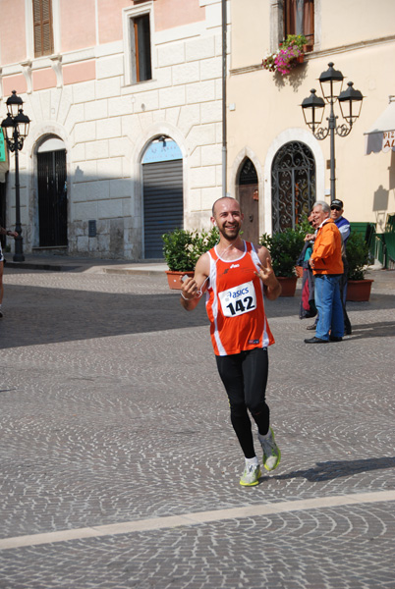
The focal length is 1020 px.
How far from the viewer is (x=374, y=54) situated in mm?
23500

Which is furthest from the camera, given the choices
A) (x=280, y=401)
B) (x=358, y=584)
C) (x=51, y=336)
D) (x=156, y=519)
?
(x=51, y=336)

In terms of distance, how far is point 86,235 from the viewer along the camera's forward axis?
31000 millimetres

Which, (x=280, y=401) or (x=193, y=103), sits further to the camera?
(x=193, y=103)

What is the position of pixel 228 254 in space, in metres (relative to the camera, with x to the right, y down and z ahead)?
(0.17, -0.21, 5.49)

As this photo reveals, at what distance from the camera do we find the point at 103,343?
39.3ft

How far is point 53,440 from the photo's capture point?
6.57m

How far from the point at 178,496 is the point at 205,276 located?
3.90ft

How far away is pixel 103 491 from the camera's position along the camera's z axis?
5.22 metres

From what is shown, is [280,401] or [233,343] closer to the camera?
[233,343]

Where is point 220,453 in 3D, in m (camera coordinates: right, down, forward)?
(0.14, 0.95, 6.14)

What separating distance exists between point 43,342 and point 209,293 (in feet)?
22.6

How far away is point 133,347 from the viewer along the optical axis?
11.6 meters

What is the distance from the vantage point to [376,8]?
23.5m

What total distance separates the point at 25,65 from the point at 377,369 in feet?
82.8

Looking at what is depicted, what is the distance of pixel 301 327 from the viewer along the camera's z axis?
13461 mm

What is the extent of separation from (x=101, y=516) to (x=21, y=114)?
2413cm

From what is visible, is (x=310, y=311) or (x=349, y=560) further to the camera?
(x=310, y=311)

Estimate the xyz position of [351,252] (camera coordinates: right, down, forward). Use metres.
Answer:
(2.53, -0.69, 16.80)

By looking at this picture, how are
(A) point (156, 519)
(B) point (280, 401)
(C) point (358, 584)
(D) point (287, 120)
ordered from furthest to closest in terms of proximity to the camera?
(D) point (287, 120), (B) point (280, 401), (A) point (156, 519), (C) point (358, 584)

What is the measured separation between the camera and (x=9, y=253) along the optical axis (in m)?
32.6

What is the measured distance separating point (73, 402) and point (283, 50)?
18584 millimetres

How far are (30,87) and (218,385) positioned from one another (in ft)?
83.1
